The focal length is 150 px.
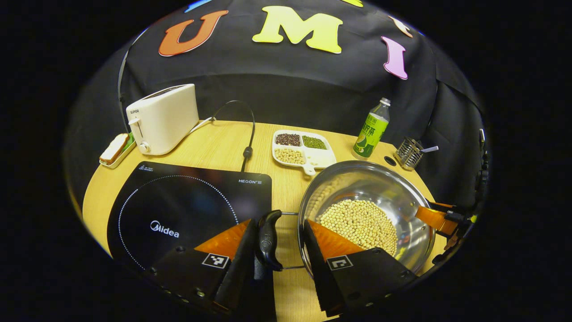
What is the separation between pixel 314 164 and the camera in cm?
28.6

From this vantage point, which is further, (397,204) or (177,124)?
(177,124)

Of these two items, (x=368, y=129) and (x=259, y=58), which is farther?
(x=259, y=58)

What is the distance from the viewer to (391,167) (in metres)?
0.326

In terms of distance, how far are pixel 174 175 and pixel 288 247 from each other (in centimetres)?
21.1

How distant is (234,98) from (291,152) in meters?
0.352

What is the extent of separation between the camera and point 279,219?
18.5 centimetres

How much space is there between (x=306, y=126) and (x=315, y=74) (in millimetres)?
244

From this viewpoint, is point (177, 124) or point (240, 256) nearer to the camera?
point (240, 256)

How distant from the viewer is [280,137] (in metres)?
0.356

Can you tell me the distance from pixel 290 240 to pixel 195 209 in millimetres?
131

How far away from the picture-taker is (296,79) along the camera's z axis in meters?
0.435

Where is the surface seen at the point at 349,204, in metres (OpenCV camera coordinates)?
(0.112, 0.081, 0.218)

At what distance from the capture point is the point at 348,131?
0.586 m

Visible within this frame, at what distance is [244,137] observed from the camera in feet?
1.199

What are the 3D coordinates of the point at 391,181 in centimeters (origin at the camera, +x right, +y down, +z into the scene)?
(19.9, 4.0, 20.6)

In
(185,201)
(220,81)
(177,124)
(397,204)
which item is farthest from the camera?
(220,81)

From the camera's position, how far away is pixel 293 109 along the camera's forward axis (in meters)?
0.513

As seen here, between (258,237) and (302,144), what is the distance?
0.268 m

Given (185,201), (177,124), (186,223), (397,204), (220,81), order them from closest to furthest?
(186,223) → (185,201) → (397,204) → (177,124) → (220,81)

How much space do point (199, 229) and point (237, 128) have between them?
0.350 metres

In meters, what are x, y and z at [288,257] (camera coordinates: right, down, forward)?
(0.006, 0.132, 0.140)

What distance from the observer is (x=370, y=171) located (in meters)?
0.215
